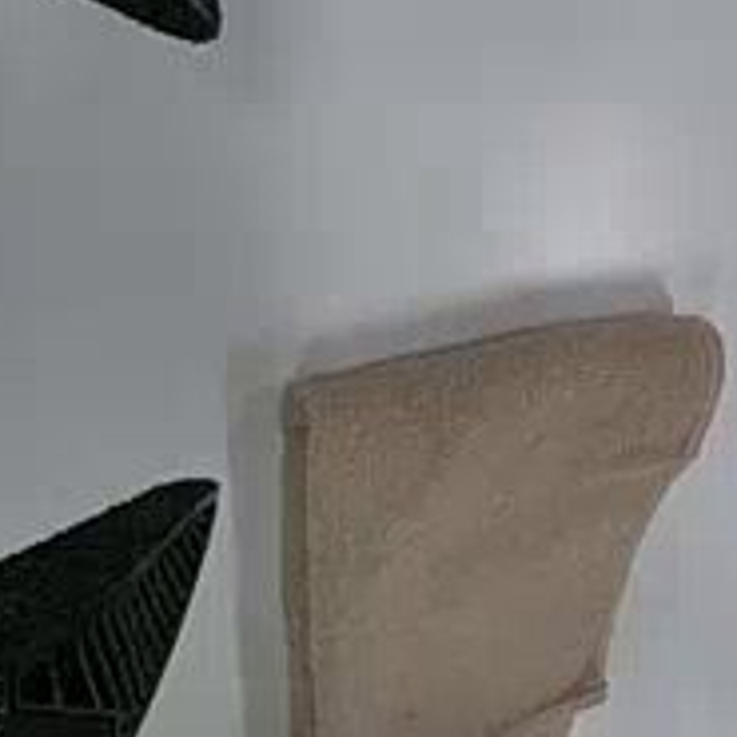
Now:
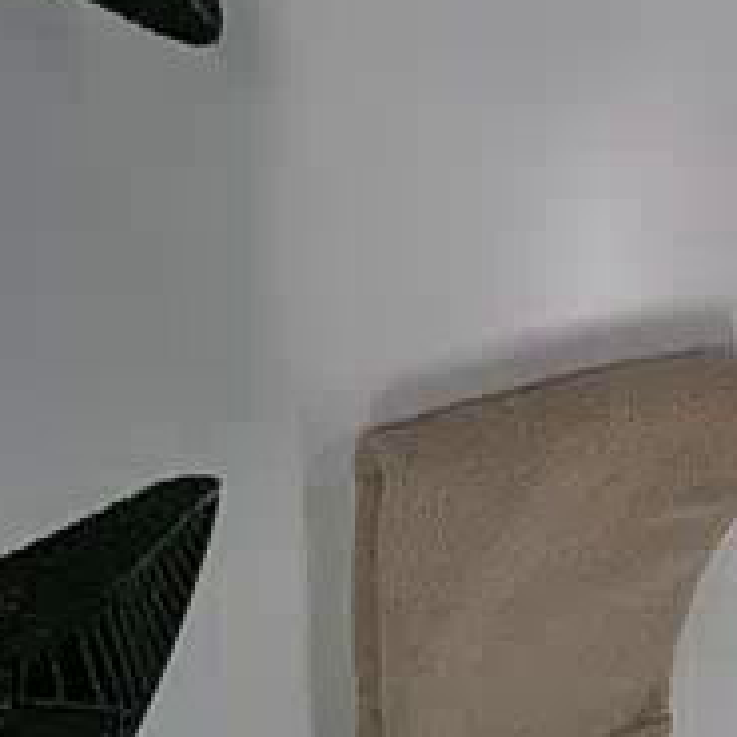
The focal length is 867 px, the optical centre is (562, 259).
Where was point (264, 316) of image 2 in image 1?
[190, 261]
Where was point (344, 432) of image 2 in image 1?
[272, 381]
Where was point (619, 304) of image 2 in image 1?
[553, 265]
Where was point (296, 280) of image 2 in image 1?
[222, 226]
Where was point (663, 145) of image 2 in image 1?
[595, 106]
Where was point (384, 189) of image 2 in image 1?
[311, 137]
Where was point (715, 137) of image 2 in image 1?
[647, 101]
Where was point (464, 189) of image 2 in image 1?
[392, 141]
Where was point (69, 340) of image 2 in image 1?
out of view
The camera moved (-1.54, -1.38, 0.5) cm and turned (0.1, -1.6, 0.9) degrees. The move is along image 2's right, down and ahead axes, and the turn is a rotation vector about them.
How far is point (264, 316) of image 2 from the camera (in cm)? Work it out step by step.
Same point in image 1: (190, 261)
Lens distortion: small
Corrected for the turn = (190, 261) rotated by (-0.1, 1.6, -0.9) degrees = (218, 268)
Shift in y = 268 - 316 = -48 px
Pixels from centre = 268 - 259 = 9 px
Depth = (focal length · move down - pixels from centre · move ahead) / shift = (867 · (-1.38) - 9 · 0.5) / (-48) = (-1196.46 - 4.5) / (-48) = -1200.96 / (-48) = 25.0 cm
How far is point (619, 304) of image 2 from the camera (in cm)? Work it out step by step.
Same point in image 1: (553, 265)
Lens distortion: small
Corrected for the turn = (553, 265) rotated by (-0.1, 1.6, -0.9) degrees = (577, 266)
Shift in x = 577 - 619 = -42 px
Pixels from centre = 577 - 562 = 15 px
Depth = (focal length · move right - pixels from centre · move ahead) / shift = (867 · (-1.54) - 15 · 0.5) / (-42) = (-1335.18 - 7.5) / (-42) = -1342.68 / (-42) = 32.0 cm
